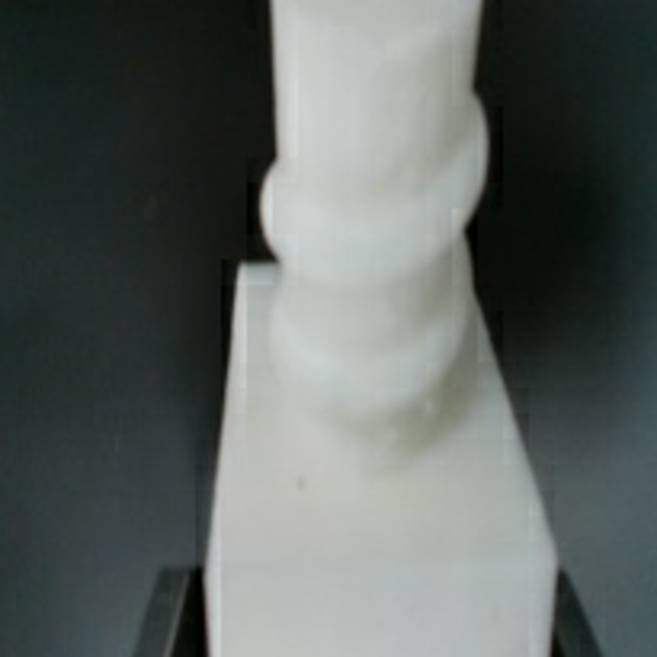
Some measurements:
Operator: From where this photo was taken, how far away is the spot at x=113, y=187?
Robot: Roughly 8.3 cm.
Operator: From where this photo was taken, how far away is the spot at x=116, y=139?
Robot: Roughly 8.1 cm.
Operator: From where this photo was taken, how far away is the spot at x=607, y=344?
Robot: Roughly 9.4 cm.
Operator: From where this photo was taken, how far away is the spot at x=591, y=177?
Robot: Roughly 8.7 cm.
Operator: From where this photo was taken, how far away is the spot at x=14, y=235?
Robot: Roughly 8.4 cm.
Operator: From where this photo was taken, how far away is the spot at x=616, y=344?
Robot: Roughly 9.4 cm.
